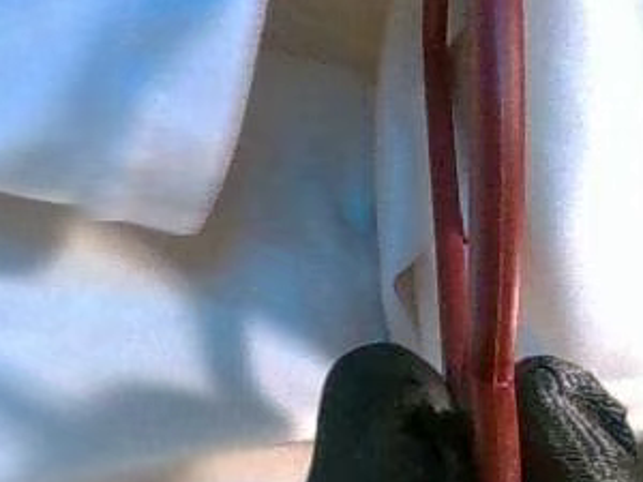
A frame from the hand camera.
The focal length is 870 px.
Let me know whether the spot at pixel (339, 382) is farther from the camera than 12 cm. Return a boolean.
false
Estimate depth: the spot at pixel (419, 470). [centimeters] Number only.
6.9
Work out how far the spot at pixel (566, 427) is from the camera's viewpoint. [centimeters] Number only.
7.5
